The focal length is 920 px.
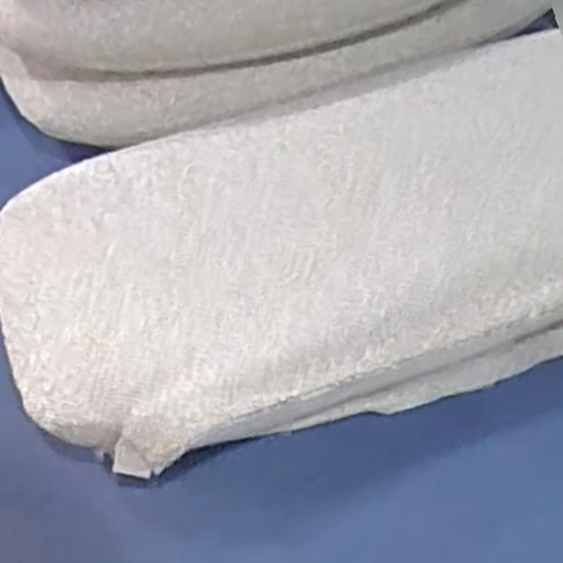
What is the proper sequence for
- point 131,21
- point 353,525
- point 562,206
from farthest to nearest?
point 131,21
point 562,206
point 353,525

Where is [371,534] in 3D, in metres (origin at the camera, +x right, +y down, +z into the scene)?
(0.046, 0.130, 0.464)

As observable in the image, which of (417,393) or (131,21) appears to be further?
(131,21)

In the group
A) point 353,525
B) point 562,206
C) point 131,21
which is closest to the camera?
point 353,525

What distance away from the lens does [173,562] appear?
1.534 ft

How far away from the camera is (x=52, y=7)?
606 mm

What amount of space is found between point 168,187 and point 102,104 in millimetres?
103

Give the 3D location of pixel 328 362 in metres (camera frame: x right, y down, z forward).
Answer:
(0.024, 0.041, 0.472)

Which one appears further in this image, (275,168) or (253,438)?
(275,168)

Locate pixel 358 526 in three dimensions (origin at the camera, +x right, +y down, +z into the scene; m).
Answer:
(0.039, 0.126, 0.467)

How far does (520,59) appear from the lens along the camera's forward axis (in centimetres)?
60.2

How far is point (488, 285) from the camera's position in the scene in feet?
1.618

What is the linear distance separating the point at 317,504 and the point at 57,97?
1.047 feet

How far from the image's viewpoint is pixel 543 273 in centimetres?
49.4

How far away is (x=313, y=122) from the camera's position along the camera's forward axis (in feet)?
1.943

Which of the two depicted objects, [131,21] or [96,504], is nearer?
[96,504]

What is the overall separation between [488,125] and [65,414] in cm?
30.6

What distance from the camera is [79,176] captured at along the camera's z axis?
22.27 inches

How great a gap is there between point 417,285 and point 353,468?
0.104 metres

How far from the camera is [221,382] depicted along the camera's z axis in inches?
18.22

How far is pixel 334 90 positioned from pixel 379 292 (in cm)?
18.4

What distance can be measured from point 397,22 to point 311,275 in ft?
0.784

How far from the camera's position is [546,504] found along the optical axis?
0.468m
